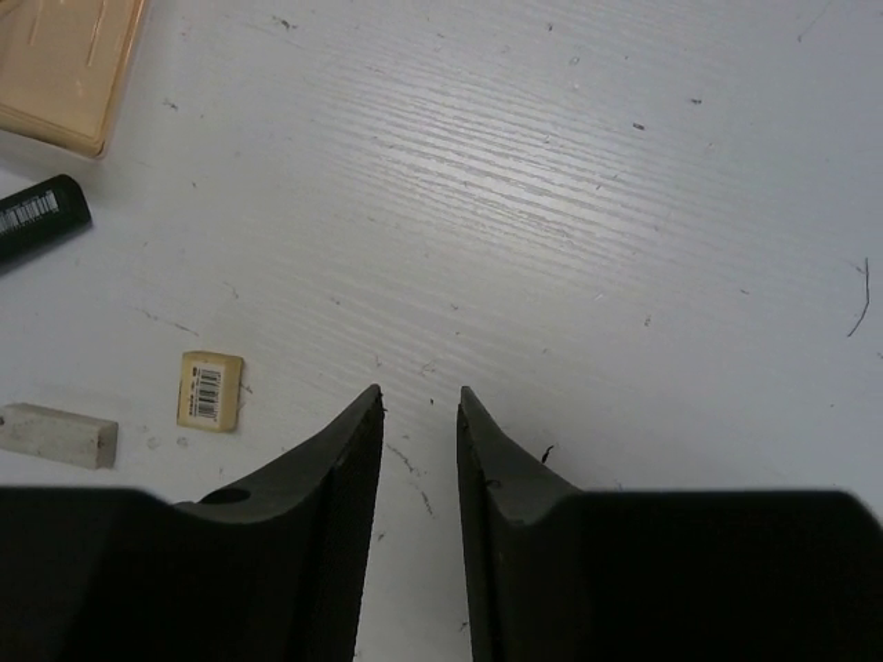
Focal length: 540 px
how far left-right is the barcode label at [207, 375] relative to the hand
9.3 centimeters to the left.
Tell me whether the jaws would still fall short of the barcode label at [207, 375] once pushed 8.4 centimeters along their axis. Yes or no?
No.
